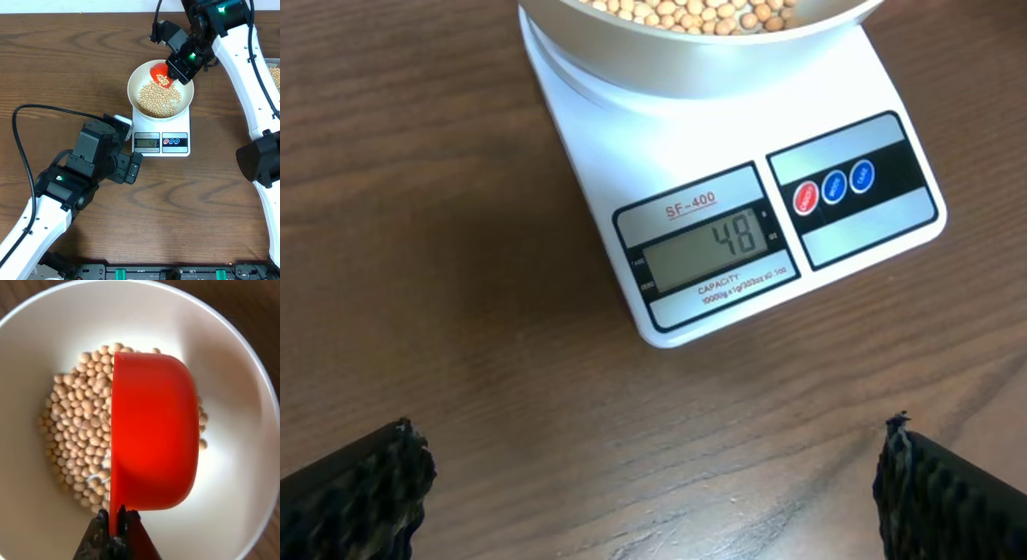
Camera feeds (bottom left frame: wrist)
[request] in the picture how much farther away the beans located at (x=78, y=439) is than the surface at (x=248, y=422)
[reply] Approx. 4.6cm
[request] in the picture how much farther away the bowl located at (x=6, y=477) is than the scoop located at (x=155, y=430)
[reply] Approx. 8.8cm
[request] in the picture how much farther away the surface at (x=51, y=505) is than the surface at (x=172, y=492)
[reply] Approx. 10.1cm
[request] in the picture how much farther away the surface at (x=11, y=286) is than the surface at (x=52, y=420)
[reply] Approx. 4.0cm
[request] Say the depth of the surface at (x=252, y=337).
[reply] Approx. 23.9cm
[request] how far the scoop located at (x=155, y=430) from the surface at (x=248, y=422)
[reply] Approx. 8.4cm
